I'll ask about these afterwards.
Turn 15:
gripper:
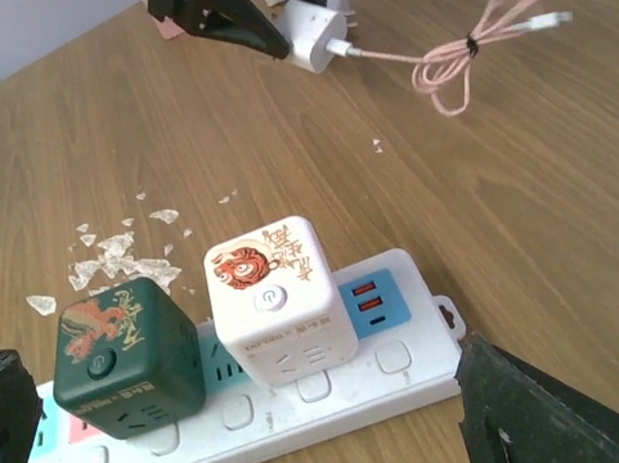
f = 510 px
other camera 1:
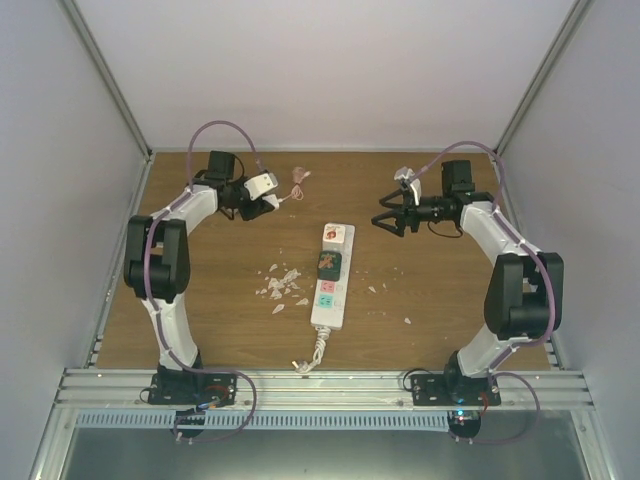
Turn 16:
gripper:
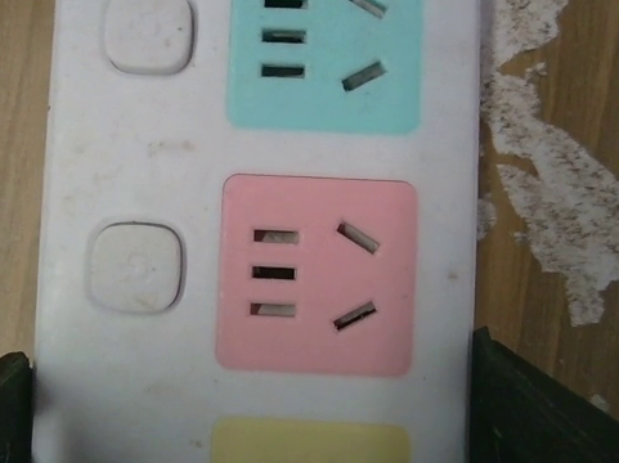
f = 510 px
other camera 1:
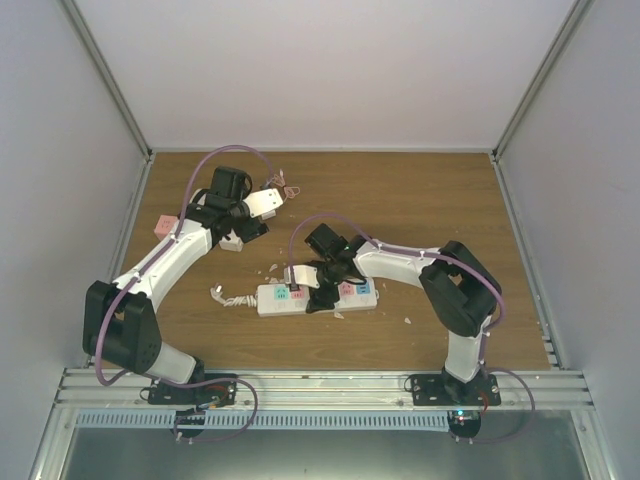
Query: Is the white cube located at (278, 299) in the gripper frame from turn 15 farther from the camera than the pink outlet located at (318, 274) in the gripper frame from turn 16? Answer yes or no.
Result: yes
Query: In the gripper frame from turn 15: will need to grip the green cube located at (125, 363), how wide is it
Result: 7.7 cm
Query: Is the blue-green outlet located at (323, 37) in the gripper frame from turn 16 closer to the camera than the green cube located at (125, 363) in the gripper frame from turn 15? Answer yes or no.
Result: yes
